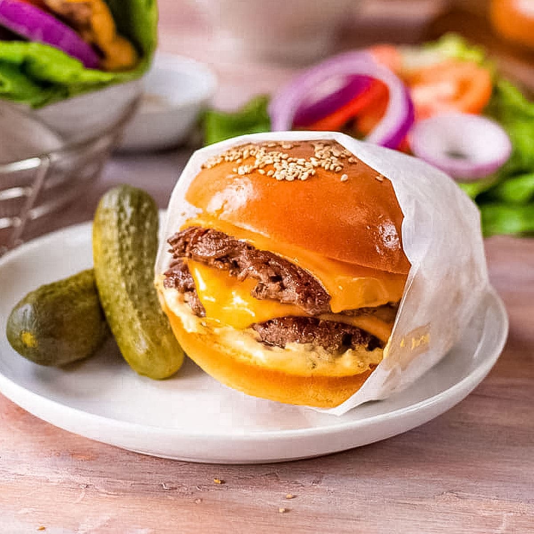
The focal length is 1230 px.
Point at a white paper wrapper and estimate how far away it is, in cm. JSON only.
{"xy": [422, 244], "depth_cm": 51.8}
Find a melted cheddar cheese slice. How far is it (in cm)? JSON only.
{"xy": [325, 270], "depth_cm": 50.9}
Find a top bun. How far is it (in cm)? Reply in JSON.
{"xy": [306, 200], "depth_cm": 51.4}
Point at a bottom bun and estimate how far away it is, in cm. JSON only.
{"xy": [257, 373], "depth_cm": 52.1}
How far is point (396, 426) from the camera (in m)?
0.51
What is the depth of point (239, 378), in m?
0.53
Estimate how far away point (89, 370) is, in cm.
56.8
